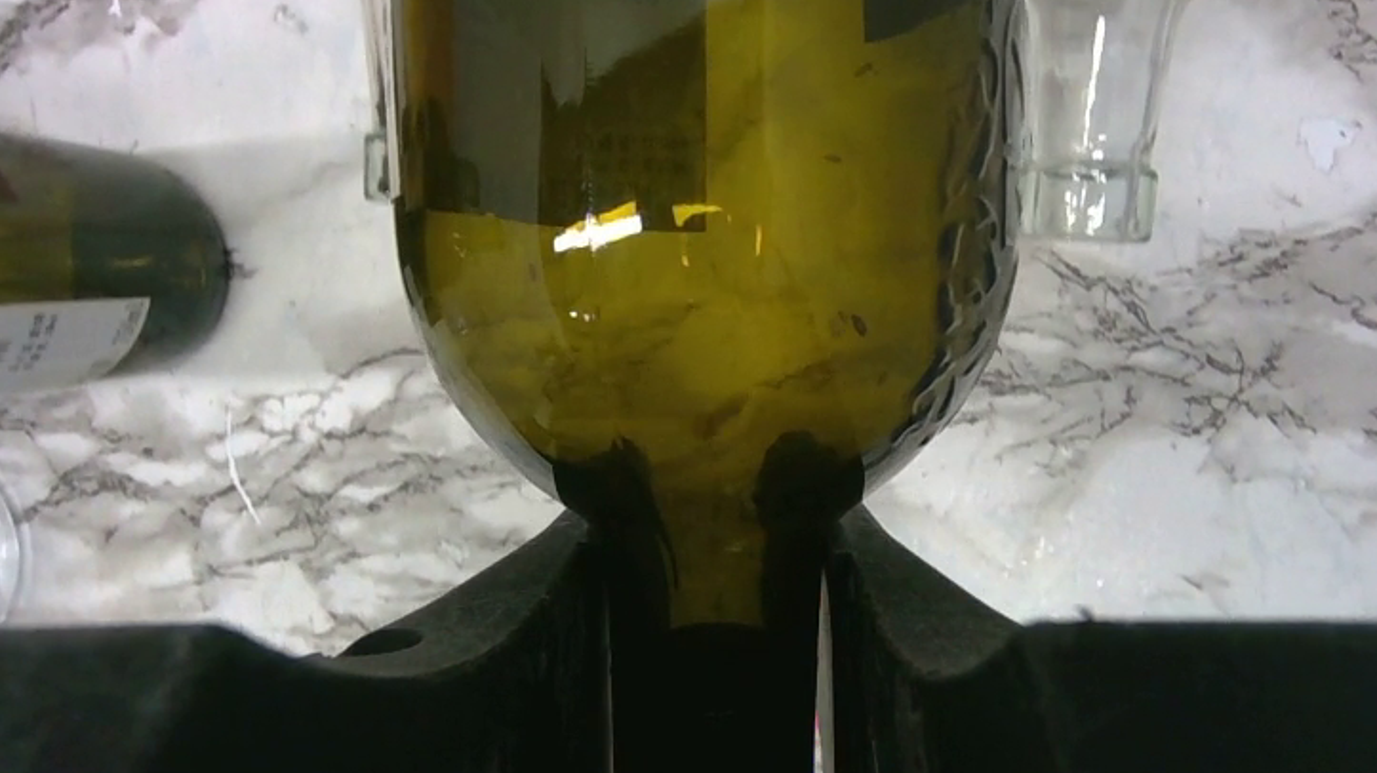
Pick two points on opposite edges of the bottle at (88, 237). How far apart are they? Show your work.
Actual size ~ 6.7 cm
Opposite edges: (88, 149), (88, 379)
Size in the image = 379 - 149 = 230 px
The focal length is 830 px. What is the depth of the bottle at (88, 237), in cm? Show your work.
Depth = focal length * actual size / size in the image = 830 * 6.7 / 230 = 24.2 cm
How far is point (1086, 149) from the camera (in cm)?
24.2
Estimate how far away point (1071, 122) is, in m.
0.241
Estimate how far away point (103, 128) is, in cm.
27.5
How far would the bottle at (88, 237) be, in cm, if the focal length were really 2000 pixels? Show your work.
Depth = focal length * actual size / size in the image = 2000 * 6.7 / 230 = 58.3 cm
